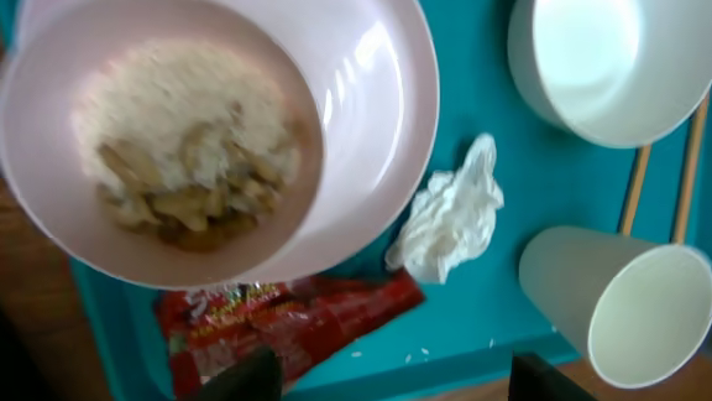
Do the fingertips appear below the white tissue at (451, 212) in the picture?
Yes.
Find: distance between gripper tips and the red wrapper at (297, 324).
I'd put it at 13.7 cm.
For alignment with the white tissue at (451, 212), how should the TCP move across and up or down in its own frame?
It's 3.2 cm right and 2.4 cm down in the gripper's frame.
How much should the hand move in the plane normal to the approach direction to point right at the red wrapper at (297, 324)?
In the gripper frame, pointing the fingers straight at the red wrapper at (297, 324) calls for a shift of 5.4 cm left and 7.4 cm down.
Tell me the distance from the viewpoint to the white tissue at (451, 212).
Roughly 23.2 cm from the viewpoint.
